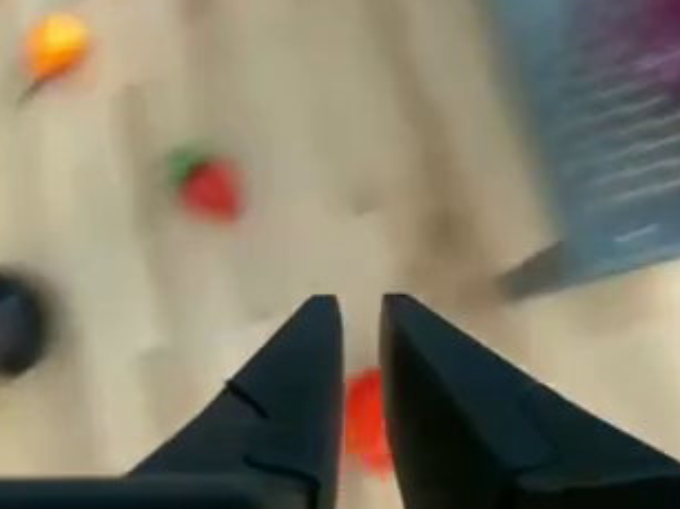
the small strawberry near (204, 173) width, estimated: 1.3 in.
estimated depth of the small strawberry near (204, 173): 15.6 in.
